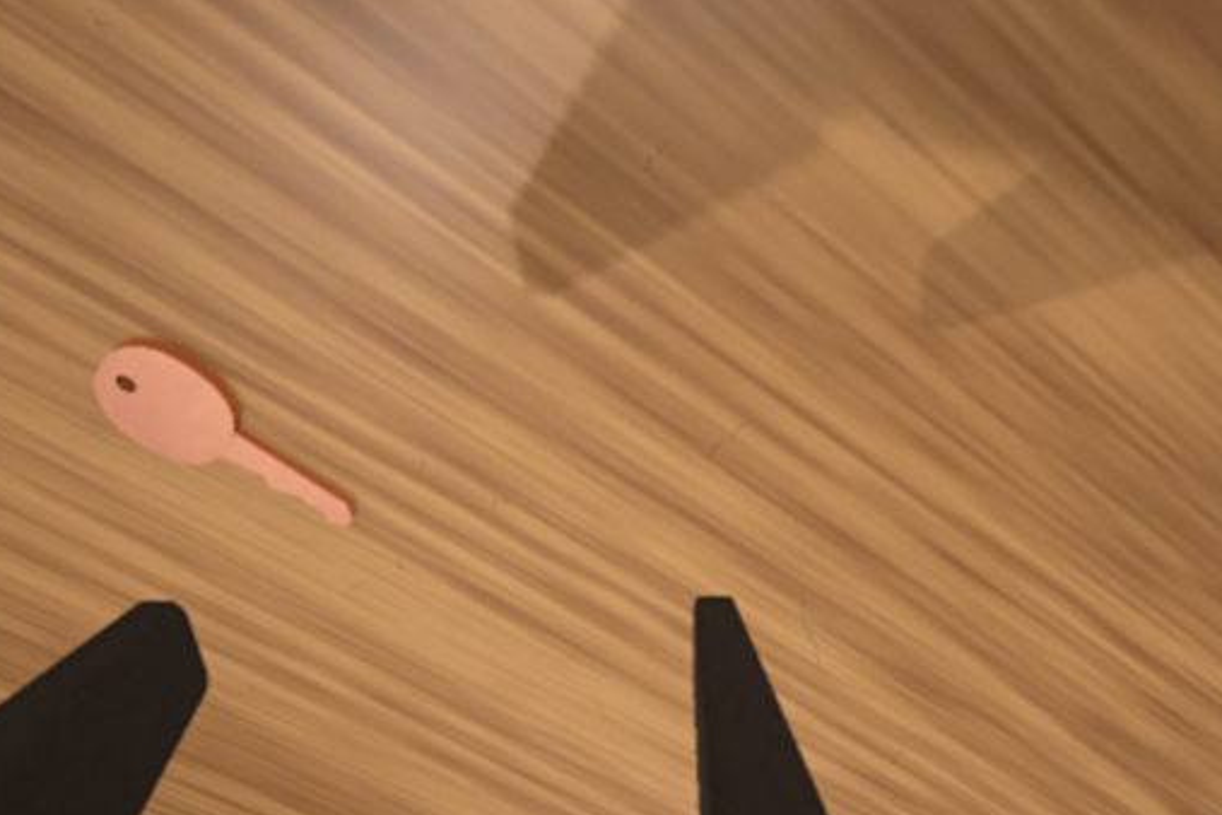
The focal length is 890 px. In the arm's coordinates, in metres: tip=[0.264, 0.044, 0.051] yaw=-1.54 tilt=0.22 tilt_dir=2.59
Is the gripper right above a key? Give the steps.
Key: pixel (196, 420)
Going straight down, the gripper lands at: (558, 356)
Offset right in the image ≈ -0.075 m
Offset up in the image ≈ -0.017 m
Image right, in the arm's axes = (cos(yaw), sin(yaw)) = (cos(-1.54), sin(-1.54)) = (0.031, -1.000)
Image up, in the arm's axes = (-sin(yaw), cos(yaw)) = (1.000, 0.031)
Move = offset right × image right + offset up × image up = -0.075 × (0.031, -1.000) + (-0.017) × (1.000, 0.031) = (-0.019, 0.074) m
Goal = tip + move = (0.264, 0.044) + (-0.019, 0.074) = (0.245, 0.118) m
Length of the move = √((-0.019)² + 0.074²) = 0.076 m
Lined up (within 0.02 m)? 0.076 ≥ 0.02, so no
